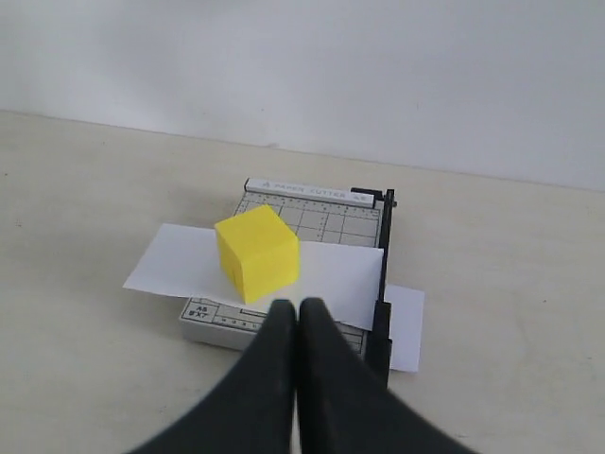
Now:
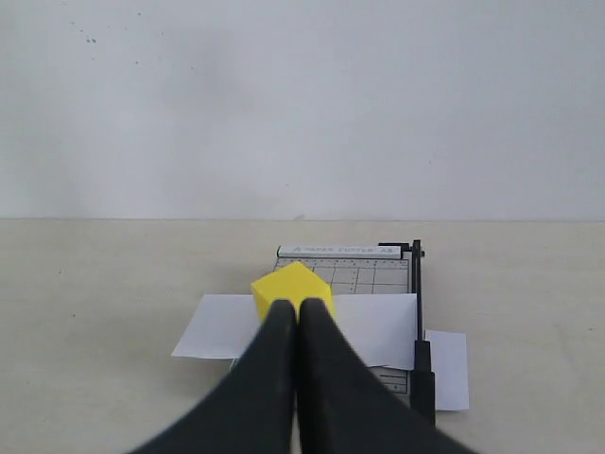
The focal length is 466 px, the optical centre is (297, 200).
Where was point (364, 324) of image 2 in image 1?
[327, 276]
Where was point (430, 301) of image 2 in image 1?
[395, 253]
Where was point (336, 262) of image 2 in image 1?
[305, 204]
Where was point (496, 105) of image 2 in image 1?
[499, 55]
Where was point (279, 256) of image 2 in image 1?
[246, 190]
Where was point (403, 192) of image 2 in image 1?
[383, 134]
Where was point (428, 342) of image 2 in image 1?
[389, 304]
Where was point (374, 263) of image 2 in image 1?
[345, 210]
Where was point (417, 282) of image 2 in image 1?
[385, 234]
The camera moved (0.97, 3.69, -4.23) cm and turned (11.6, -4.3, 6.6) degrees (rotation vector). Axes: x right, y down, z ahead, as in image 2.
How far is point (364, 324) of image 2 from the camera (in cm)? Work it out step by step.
In image 1: (327, 276)
Lens distortion: small
Without the rotation = (327, 276) rotated by (-11.6, 4.3, -6.6) degrees = (380, 372)
Shift in y = 372 − 324 = 48 px
Pixels from centre = 372 − 200 = 172 px
Depth = (focal length × move down − pixels from centre × move ahead) / shift = (466 × 3.69 − 172 × (-4.23)) / 48 = (1719.54 − (-727.56)) / 48 = 2447.1 / 48 = 51.0 cm
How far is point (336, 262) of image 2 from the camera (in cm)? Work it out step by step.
In image 1: (305, 204)
Lens distortion: small
Without the rotation = (305, 204) rotated by (-11.6, 4.3, -6.6) degrees = (347, 297)
Shift in y = 297 − 262 = 35 px
Pixels from centre = 297 − 200 = 97 px
Depth = (focal length × move down − pixels from centre × move ahead) / shift = (466 × 3.69 − 97 × (-4.23)) / 35 = (1719.54 − (-410.31)) / 35 = 2129.85 / 35 = 60.9 cm
